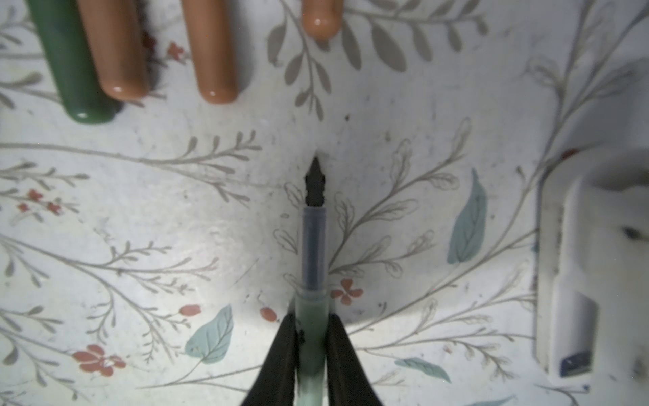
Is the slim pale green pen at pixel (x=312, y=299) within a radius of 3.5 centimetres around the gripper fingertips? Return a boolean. True
